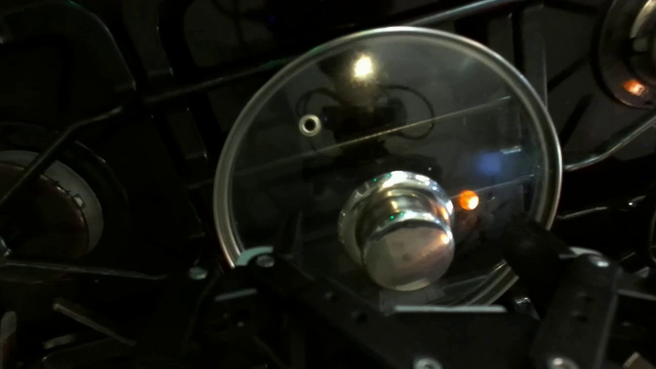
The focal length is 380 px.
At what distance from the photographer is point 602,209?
0.269m

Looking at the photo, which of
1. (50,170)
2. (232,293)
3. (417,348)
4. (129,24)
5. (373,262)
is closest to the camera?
(417,348)

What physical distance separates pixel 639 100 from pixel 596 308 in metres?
0.251

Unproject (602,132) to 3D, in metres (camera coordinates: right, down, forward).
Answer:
(0.201, -0.039, 0.278)

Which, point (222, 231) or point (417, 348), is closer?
point (417, 348)

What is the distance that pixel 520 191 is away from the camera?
22.6 cm

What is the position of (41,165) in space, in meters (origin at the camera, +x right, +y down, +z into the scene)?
(-0.155, -0.011, 0.202)

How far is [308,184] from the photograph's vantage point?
0.220 m

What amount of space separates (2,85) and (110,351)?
0.654ft

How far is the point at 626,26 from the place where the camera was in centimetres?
24.2

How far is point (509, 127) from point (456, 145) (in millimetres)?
30

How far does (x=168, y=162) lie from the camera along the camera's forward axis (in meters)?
0.231

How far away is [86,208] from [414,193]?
0.218 m

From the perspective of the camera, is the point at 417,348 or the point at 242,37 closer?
the point at 417,348

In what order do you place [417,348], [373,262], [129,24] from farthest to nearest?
[129,24], [373,262], [417,348]

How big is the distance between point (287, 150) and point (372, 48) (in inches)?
2.74

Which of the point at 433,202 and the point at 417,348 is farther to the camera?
the point at 433,202

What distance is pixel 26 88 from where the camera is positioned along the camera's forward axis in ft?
0.779

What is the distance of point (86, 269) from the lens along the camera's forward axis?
0.224 meters

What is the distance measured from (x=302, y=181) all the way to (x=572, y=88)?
0.661 feet

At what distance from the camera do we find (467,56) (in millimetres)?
185

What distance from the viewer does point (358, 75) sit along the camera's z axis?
19.0 centimetres

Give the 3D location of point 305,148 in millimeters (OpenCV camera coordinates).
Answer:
(-14, -21, 209)
